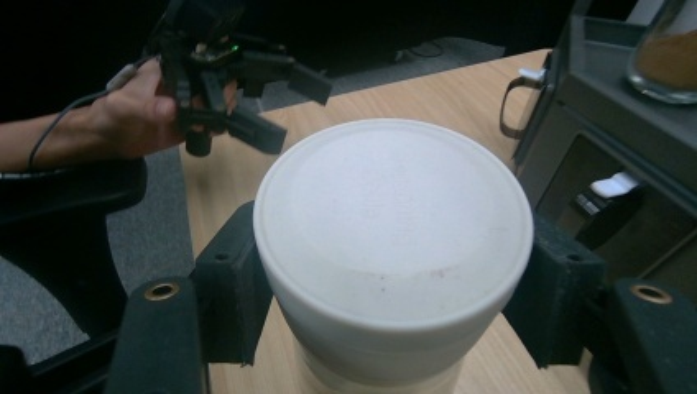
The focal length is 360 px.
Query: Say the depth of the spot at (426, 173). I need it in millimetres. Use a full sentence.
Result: Along the camera's viewing axis, the spot at (426, 173) is 82 millimetres out.
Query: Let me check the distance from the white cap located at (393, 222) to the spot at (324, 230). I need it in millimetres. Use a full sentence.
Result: The segment joining the white cap located at (393, 222) and the spot at (324, 230) has a length of 14 millimetres.
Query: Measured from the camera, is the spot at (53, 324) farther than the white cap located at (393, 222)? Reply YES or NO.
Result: YES
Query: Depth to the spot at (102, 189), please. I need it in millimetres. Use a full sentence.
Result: The spot at (102, 189) is at a depth of 339 millimetres.
